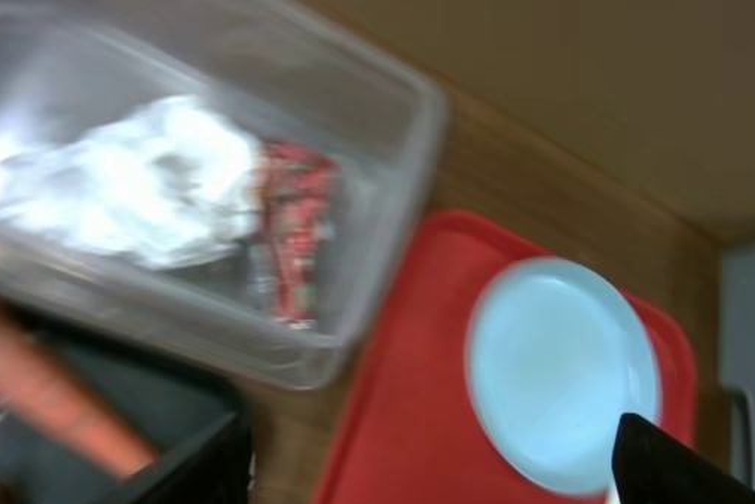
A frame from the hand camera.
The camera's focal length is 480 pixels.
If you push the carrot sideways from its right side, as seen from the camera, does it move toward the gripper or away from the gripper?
Away from the gripper.
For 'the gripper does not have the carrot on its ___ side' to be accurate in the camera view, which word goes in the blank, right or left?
Right.
